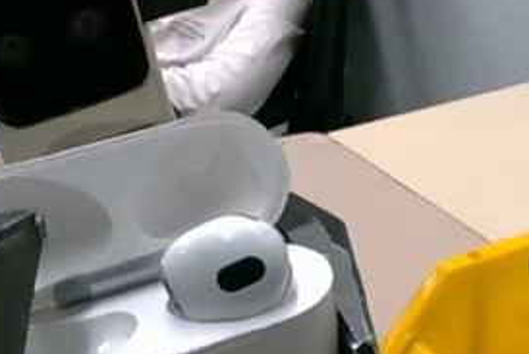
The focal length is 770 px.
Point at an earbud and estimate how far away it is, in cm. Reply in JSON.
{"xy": [226, 269], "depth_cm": 12.2}
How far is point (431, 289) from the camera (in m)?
0.33
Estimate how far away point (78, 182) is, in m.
0.16
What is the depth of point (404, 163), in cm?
67.1
